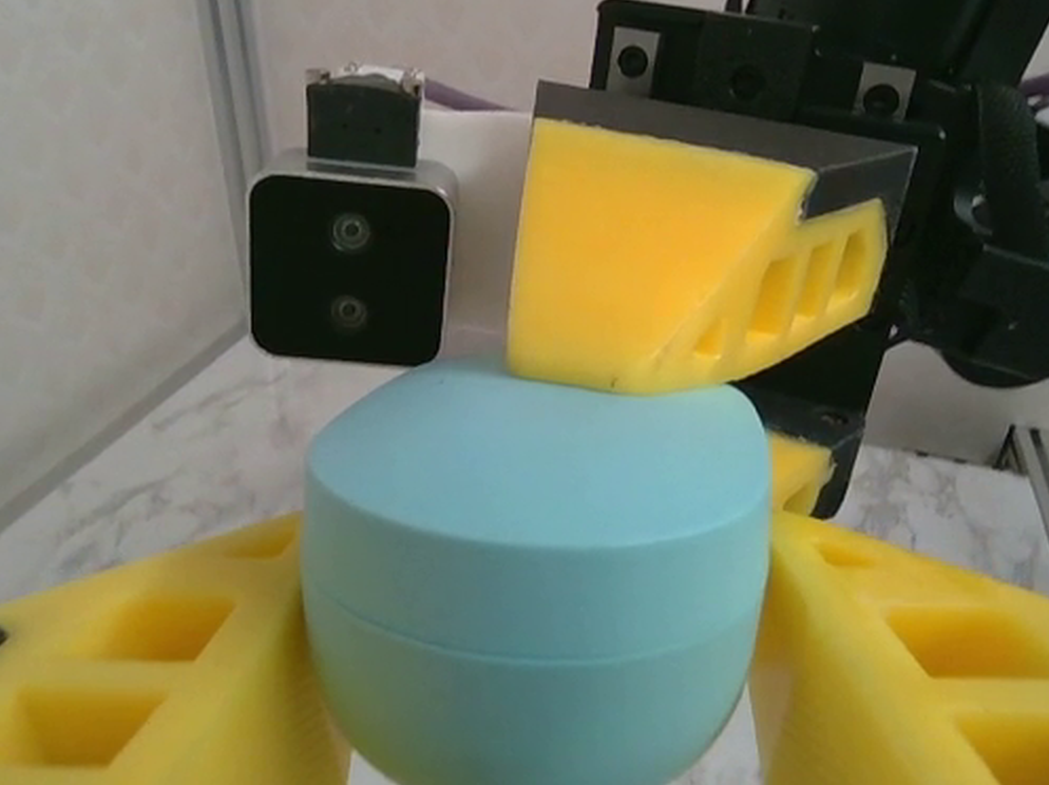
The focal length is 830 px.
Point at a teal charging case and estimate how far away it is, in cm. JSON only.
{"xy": [537, 562], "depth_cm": 5.4}
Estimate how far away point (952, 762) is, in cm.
4.8
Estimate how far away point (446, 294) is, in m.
0.17
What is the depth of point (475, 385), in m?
0.08
